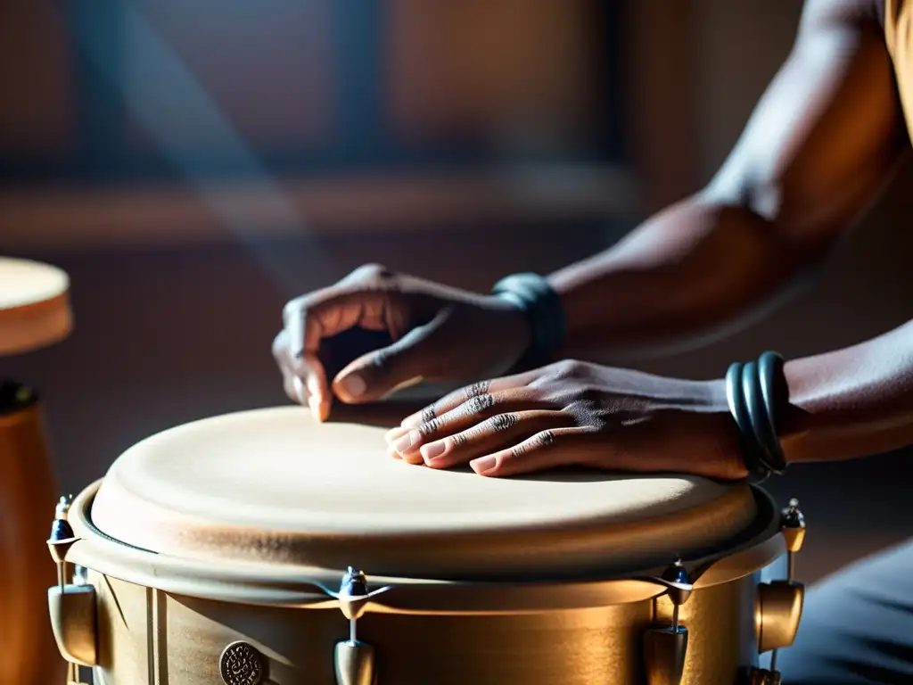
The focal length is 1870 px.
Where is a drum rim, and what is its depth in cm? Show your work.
Location: (406, 588)
Edge pixels: (71, 561), (772, 561)
Span in pixels = 772 - 71 = 701 px
Real span ≈ 34.5 cm
Depth = focal length · real span / span in pixels = 1870 · 34.5 / 701 = 92.0 cm
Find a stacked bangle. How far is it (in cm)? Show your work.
Location: (759, 411)
Edge pixels: (758, 358), (764, 478)
Span in pixels = √((764 - 758)² + (478 - 358)²) = 120 px
Real span ≈ 6.7 cm
Depth = focal length · real span / span in pixels = 1870 · 6.7 / 120 = 104.4 cm
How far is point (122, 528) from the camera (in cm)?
98.0
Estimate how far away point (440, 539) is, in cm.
91.7
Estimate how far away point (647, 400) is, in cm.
103.9
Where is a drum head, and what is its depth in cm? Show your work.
Location: (396, 507)
Edge pixels: (100, 489), (748, 525)
Span in pixels = √((748 - 100)² + (525 - 489)²) = 649 px
Real span ≈ 33.6 cm
Depth = focal length · real span / span in pixels = 1870 · 33.6 / 649 = 96.8 cm
